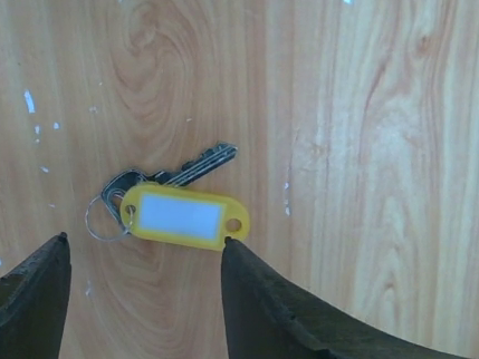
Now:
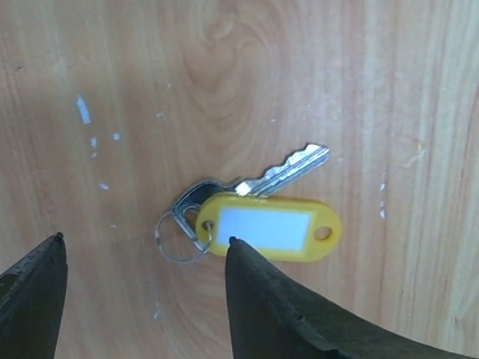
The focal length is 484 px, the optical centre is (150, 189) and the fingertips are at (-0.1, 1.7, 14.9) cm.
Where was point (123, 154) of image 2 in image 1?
[61, 141]
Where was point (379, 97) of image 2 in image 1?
[280, 104]
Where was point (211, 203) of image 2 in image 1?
[134, 190]
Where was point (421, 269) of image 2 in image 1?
[325, 266]
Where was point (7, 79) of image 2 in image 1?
out of view
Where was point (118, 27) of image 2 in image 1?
[60, 32]
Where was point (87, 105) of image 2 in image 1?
[33, 97]
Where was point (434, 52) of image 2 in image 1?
[327, 68]
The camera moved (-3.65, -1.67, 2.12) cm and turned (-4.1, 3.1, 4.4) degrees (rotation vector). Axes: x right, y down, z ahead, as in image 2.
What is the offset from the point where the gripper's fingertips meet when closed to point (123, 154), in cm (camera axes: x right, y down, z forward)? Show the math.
Match in image 1: (61, 141)
Lens distortion: small
With the camera's turn undone = (61, 141) rotated by (4.1, -3.1, -4.4) degrees = (28, 113)
Disparity in x = 28 - 123 = -95 px
Pixels from centre = 28 - 150 = -122 px
Depth = (focal length × move right - pixels from centre × move ahead) / disparity = (484 × (-3.65) - (-122) × 2.12) / (-95) = (-1766.6 - (-258.64)) / (-95) = -1507.96 / (-95) = 15.9 cm
Right of the camera = (x - centre x) × depth / focal length = (123 - 150) × 15.9 / 484 = -0.9 cm
Down from the camera = (y - centre y) × depth / focal length = (154 - 189) × 15.9 / 484 = -1.1 cm
From the fingertips = (right, down, depth) - fingertips = (-0.9, -1.1, 15.9) - (-0.1, 1.7, 14.9) = (-0.8, -2.8, 1.0) cm
Between the fingers? no
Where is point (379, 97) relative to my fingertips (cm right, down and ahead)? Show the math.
Match in image 1: (280, 104)
Lens distortion: small
With the camera's turn undone = (280, 104) rotated by (4.1, -3.1, -4.4) degrees = (246, 60)
Disparity in x = 246 - 379 = -133 px
Pixels from centre = 246 - 150 = 96 px
Depth = (focal length × move right - pixels from centre × move ahead) / disparity = (484 × (-3.65) - 96 × 2.12) / (-133) = (-1766.6 - 203.52) / (-133) = -1970.12 / (-133) = 14.8 cm
Right of the camera = (x - centre x) × depth / focal length = (379 - 150) × 14.8 / 484 = 7.0 cm
Down from the camera = (y - centre y) × depth / focal length = (97 - 189) × 14.8 / 484 = -2.8 cm
From the fingertips = (right, down, depth) - fingertips = (7.0, -2.8, 14.8) - (-0.1, 1.7, 14.9) = (7.1, -4.5, -0.1) cm
Between the fingers? no
